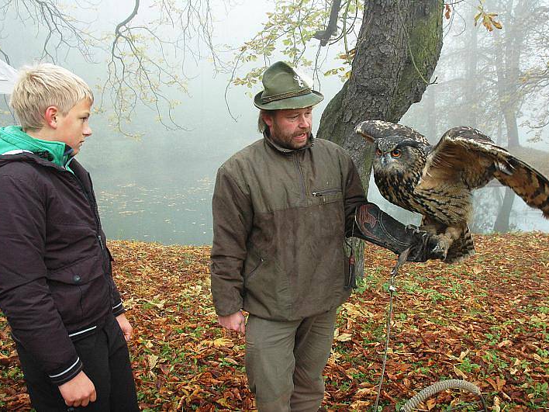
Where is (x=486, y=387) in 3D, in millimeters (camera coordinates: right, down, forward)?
(1570, 1343, 2756)

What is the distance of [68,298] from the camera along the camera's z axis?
1.41 metres

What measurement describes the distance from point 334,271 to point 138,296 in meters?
3.20

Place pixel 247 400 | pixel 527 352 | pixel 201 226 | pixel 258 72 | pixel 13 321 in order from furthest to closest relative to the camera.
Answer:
pixel 201 226
pixel 258 72
pixel 527 352
pixel 247 400
pixel 13 321

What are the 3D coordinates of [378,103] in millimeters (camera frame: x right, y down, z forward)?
(1005, -994, 3613)

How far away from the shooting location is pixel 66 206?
1.43 m

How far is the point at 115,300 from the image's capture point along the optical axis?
5.95 ft

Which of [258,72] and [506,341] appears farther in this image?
[258,72]

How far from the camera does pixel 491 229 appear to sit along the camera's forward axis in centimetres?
1345

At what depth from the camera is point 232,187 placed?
189cm

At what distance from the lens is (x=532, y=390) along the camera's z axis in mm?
2701

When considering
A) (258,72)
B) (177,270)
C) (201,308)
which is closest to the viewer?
(201,308)

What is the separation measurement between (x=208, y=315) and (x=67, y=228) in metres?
2.76

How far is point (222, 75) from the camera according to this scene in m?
39.6

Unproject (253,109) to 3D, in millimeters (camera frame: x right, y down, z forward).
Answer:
(-1988, -9315, 36062)

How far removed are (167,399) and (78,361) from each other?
4.91 ft

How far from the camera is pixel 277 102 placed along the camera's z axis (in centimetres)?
188

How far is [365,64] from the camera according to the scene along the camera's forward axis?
11.6 feet

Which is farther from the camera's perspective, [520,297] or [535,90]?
[535,90]

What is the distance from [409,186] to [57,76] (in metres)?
1.73

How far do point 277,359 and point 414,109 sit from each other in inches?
1149

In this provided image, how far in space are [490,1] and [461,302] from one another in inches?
1040

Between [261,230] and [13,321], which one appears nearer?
[13,321]
